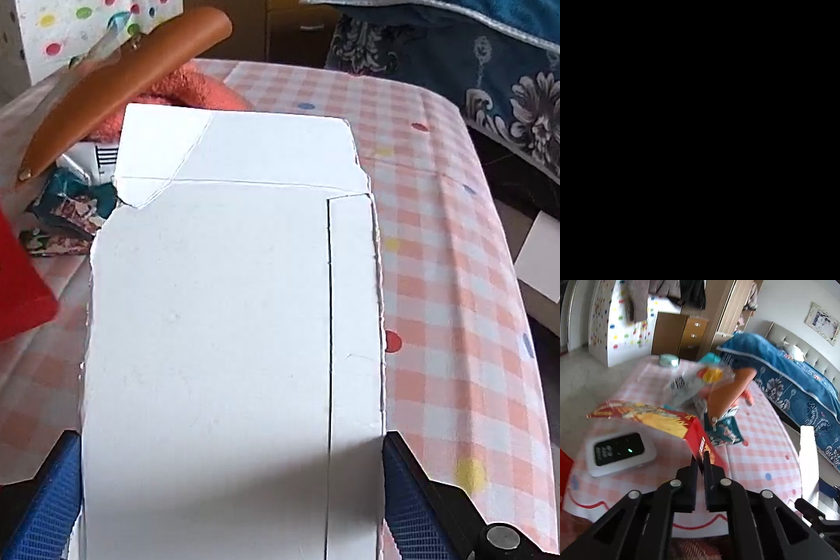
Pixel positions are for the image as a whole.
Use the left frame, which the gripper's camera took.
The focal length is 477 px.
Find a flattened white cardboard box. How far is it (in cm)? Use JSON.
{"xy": [225, 382], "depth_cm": 11.1}
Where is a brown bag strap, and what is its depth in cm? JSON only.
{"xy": [117, 81], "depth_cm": 22.0}
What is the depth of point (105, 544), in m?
0.099
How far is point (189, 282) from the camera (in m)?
0.118
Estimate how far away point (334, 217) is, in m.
0.124
